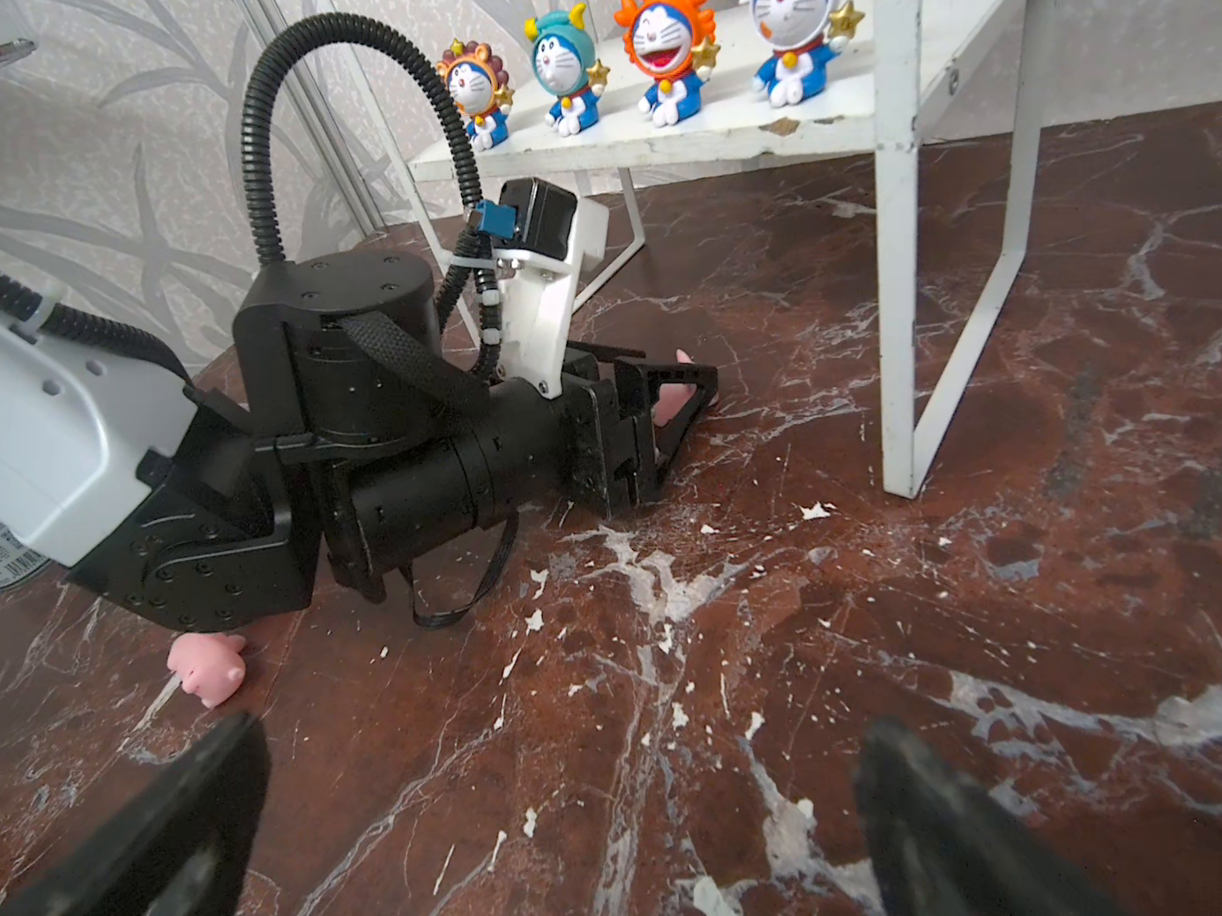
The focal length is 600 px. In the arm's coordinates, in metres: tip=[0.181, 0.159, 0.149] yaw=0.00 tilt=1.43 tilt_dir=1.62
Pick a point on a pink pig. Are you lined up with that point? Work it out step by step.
Pink pig: at (206, 662)
Where the gripper would land if lowered straight down: below the image
Gap right in the image ≈ -0.234 m
Gap up in the image ≈ 0.135 m
Image right, in the arm's axes = (cos(yaw), sin(yaw)) = (cos(0.00), sin(0.00)) = (1.000, 0.000)
Image up, in the arm's axes = (-sin(yaw), cos(yaw)) = (0.000, 1.000)
Move = gap right × image right + gap up × image up = -0.234 × (1.000, 0.000) + 0.135 × (0.000, 1.000) = (-0.234, 0.135) m
Goal = tip + move = (0.181, 0.159) + (-0.234, 0.135) = (-0.053, 0.294) m
Length of the move = √((-0.234)² + 0.135²) = 0.270 m
Lined up (within 0.02 m)? 0.270 ≥ 0.02, so no
